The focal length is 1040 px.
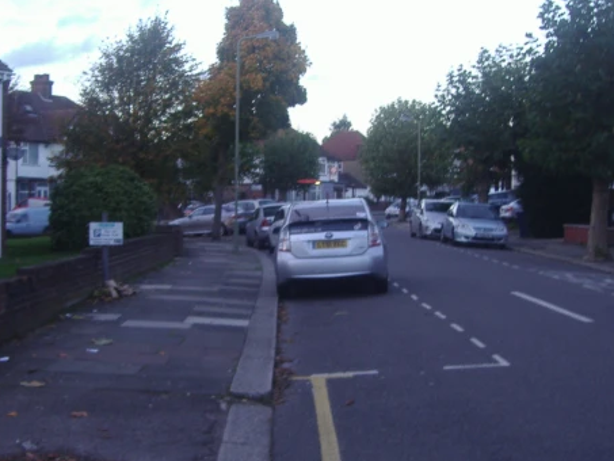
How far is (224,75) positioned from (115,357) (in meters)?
30.6

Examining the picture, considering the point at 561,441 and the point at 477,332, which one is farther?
the point at 477,332

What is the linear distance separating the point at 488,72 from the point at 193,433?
38065 mm

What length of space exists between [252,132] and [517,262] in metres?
17.1

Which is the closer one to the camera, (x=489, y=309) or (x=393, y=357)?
(x=393, y=357)

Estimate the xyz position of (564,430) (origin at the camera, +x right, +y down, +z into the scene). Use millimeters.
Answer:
(1931, 1500, 7771)

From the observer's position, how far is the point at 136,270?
805 inches

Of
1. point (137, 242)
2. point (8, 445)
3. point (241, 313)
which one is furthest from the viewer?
point (137, 242)

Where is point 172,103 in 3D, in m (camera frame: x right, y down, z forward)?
(-4.46, -4.21, 34.56)

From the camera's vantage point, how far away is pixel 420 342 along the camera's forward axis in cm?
1243

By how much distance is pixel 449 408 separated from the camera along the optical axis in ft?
28.3

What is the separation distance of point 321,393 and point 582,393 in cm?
231

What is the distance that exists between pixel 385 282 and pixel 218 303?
316 centimetres

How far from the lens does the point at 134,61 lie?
113ft

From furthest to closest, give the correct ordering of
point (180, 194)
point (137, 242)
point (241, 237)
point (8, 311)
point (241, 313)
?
point (241, 237) → point (180, 194) → point (137, 242) → point (241, 313) → point (8, 311)

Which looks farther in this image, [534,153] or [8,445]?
[534,153]

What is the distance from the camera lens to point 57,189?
98.4ft

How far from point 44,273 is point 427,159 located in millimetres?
58298

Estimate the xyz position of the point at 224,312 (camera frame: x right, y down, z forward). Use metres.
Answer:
(-1.24, 1.23, 15.50)

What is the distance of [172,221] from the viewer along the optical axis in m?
44.8

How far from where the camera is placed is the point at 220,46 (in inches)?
1799

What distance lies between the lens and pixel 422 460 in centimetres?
701

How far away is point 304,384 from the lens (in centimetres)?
997
